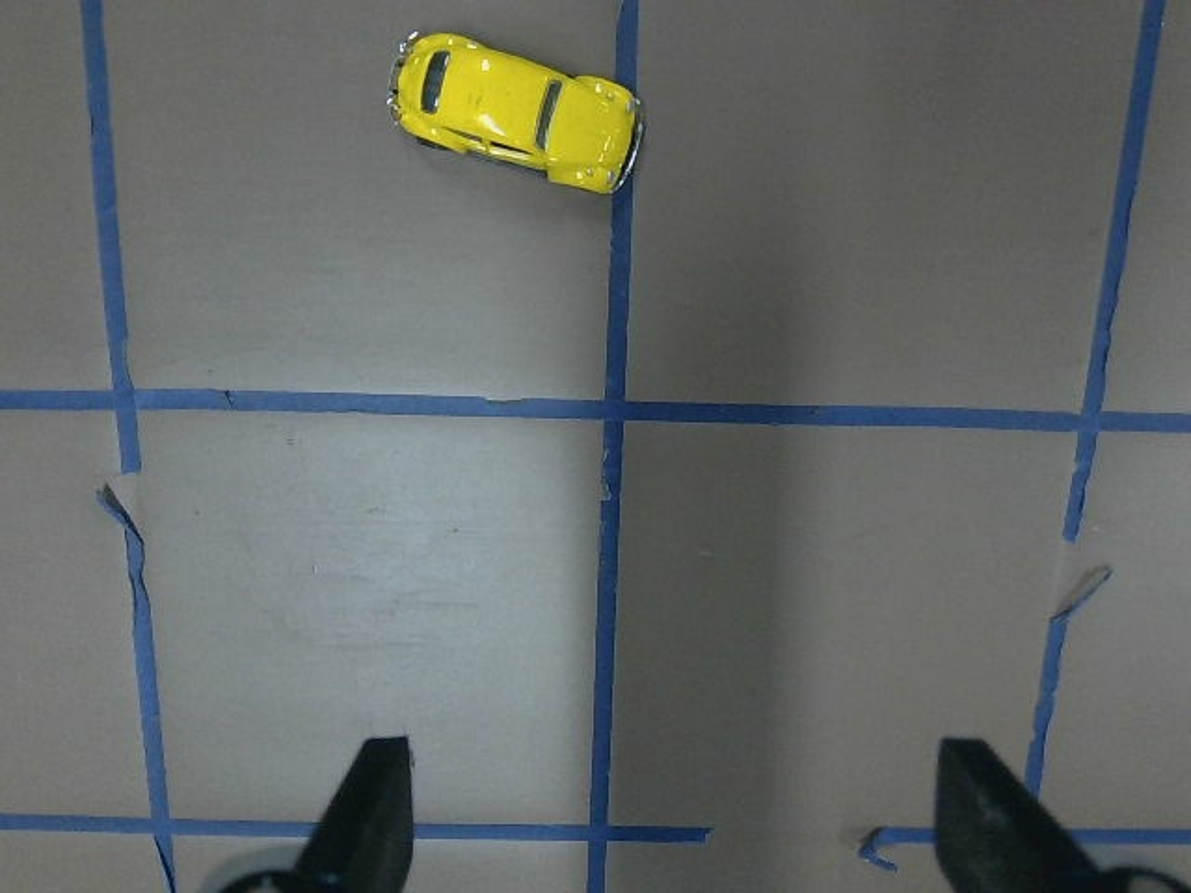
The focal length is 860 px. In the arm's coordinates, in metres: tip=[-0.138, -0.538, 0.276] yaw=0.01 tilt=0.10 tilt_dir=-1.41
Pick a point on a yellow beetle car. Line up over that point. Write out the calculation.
Yellow beetle car: pixel (466, 97)
Where the gripper would land: (616, 448)
Error right in the image ≈ -0.066 m
Error up in the image ≈ 0.164 m
Image right, in the arm's axes = (cos(yaw), sin(yaw)) = (cos(0.01), sin(0.01)) = (1.000, 0.010)
Image up, in the arm's axes = (-sin(yaw), cos(yaw)) = (-0.010, 1.000)
Move = error right × image right + error up × image up = -0.066 × (1.000, 0.010) + 0.164 × (-0.010, 1.000) = (-0.068, 0.163) m
New position = tip + move = (-0.138, -0.538) + (-0.068, 0.163) = (-0.206, -0.375) m
Distance to move = √((-0.068)² + 0.163²) = 0.177 m
Lined up before moving (within 0.02 m)? 0.177 ≥ 0.02, so no
